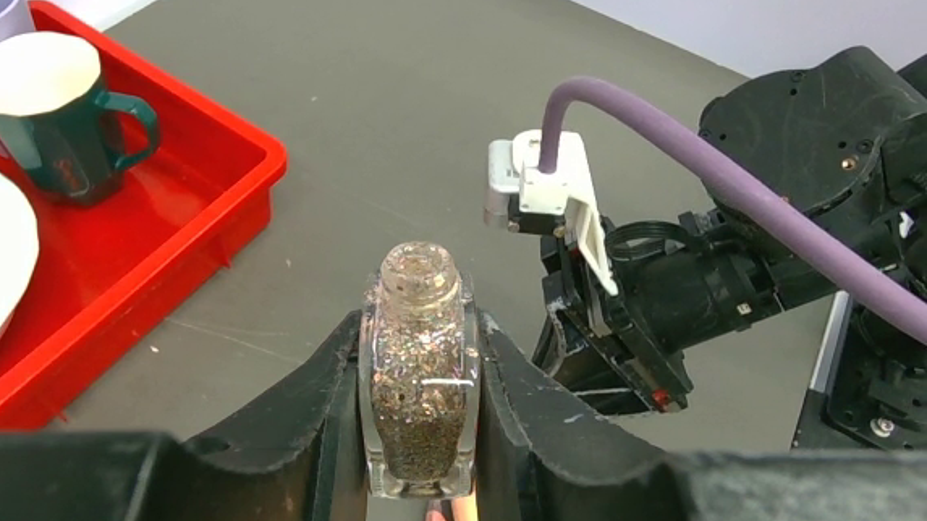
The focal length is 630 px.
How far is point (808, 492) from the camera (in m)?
0.031
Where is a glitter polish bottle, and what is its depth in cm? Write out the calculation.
Pixel: (418, 337)
Edges: (419, 243), (419, 495)
Span in the image = 495 − 243 = 252 px
Real span ≈ 4.6 cm
Depth = focal length × real span / span in the image = 630 × 4.6 / 252 = 11.5 cm
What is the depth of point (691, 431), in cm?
43.6
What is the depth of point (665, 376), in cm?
30.3
